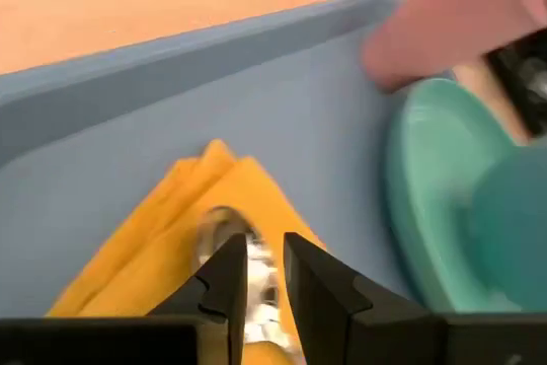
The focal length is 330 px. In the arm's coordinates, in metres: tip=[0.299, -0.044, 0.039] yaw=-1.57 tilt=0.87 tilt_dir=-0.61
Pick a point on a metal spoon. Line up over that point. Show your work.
Metal spoon: at (221, 225)
Spot straight below the gripper: (193, 257)
Error right in the picture ~ 0.003 m
Error up in the picture ~ 0.012 m
Picture right, in the arm's axes = (cos(yaw), sin(yaw)) = (cos(-1.57), sin(-1.57)) = (0.001, -1.000)
Picture up, in the arm's axes = (-sin(yaw), cos(yaw)) = (1.000, 0.001)
Move = error right * picture right + error up * picture up = 0.003 * (0.001, -1.000) + 0.012 * (1.000, 0.001) = (0.012, -0.003) m
New position = tip + move = (0.299, -0.044) + (0.012, -0.003) = (0.311, -0.047) m
Distance to move = sqrt(0.012**2 + (-0.003)**2) = 0.012 m
Lined up before moving (within 0.02 m)? 0.012 < 0.02, so yes
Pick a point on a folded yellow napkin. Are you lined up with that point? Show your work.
Folded yellow napkin: at (158, 233)
Spot straight below the gripper: (193, 257)
Error right in the picture ~ -0.021 m
Error up in the picture ~ 0.008 m
Picture right, in the arm's axes = (cos(yaw), sin(yaw)) = (cos(-1.57), sin(-1.57)) = (0.001, -1.000)
Picture up, in the arm's axes = (-sin(yaw), cos(yaw)) = (1.000, 0.001)
Move = error right * picture right + error up * picture up = -0.021 * (0.001, -1.000) + 0.008 * (1.000, 0.001) = (0.008, 0.021) m
New position = tip + move = (0.299, -0.044) + (0.008, 0.021) = (0.307, -0.023) m
Distance to move = sqrt(0.008**2 + 0.021**2) = 0.022 m
Lined up (within 0.02 m)? 0.022 >= 0.02, so no
